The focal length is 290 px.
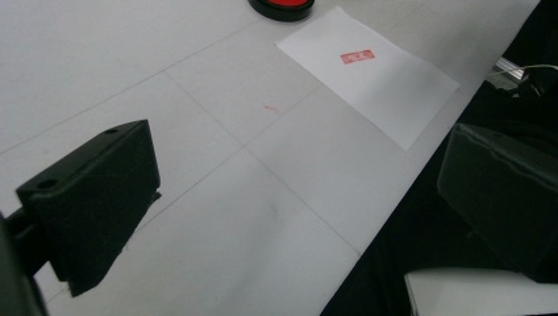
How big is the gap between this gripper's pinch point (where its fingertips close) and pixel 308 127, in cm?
12.1

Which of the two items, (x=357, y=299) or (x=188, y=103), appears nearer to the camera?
(x=357, y=299)

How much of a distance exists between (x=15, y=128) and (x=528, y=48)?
1227mm

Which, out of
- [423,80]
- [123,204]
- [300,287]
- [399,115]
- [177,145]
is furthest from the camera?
[423,80]

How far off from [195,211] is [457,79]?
0.28 meters

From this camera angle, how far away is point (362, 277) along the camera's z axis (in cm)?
18.5

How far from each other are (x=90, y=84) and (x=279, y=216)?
16.6 cm

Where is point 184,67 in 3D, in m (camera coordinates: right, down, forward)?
(-0.076, -0.073, 0.230)

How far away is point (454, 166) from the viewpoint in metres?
0.08

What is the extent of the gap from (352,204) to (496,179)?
135 millimetres

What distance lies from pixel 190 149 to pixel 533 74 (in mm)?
941

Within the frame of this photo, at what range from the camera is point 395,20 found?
31.8 centimetres

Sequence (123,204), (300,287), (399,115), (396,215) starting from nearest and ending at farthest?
(123,204), (300,287), (396,215), (399,115)

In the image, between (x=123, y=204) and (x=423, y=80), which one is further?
(x=423, y=80)

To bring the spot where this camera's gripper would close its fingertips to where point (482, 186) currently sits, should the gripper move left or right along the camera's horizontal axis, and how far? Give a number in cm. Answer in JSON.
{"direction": "right", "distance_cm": 4.7}

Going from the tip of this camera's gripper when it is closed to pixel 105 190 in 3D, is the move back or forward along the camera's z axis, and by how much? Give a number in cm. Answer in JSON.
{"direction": "back", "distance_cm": 4.3}

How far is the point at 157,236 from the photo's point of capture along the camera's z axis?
0.17 meters

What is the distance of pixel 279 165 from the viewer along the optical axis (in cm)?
20.4

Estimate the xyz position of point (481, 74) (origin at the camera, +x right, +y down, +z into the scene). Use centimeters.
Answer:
(21.5, -8.9, 30.2)

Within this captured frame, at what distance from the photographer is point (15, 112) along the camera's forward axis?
0.18 m

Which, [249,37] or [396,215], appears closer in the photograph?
[396,215]

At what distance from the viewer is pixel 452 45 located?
0.32 meters

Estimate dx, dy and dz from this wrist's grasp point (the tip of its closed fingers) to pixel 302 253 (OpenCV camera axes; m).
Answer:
(0.009, 0.064, 0.070)

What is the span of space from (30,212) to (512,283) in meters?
0.26

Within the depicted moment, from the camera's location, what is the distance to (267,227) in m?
0.18

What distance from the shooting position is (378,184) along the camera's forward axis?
213 millimetres

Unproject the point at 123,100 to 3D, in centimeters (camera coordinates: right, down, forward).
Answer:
(-11.3, -4.1, 20.5)
